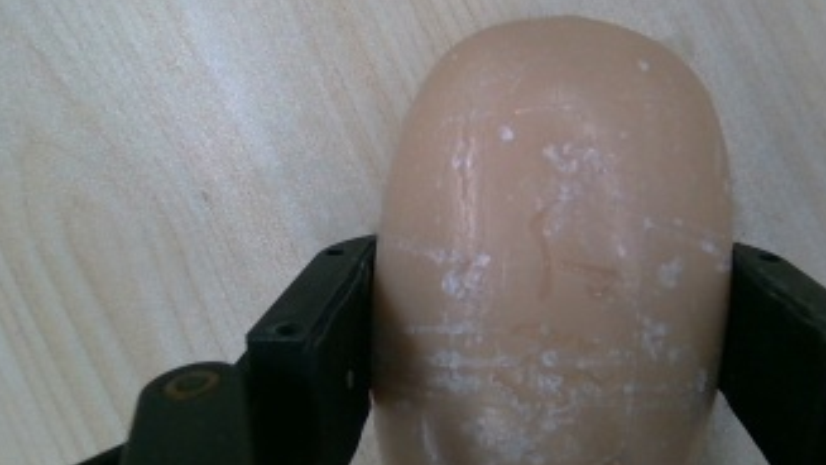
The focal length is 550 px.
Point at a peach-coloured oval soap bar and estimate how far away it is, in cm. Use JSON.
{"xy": [554, 238], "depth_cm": 7.1}
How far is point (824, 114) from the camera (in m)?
0.107
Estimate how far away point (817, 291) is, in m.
0.075
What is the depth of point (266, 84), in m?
0.105
